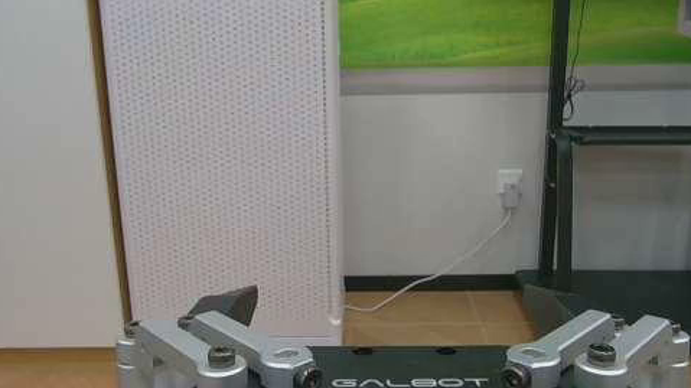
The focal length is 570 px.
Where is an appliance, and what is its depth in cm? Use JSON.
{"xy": [218, 144], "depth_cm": 140.1}
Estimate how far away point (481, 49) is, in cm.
182.7
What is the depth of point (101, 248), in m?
1.454
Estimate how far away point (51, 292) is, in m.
1.482
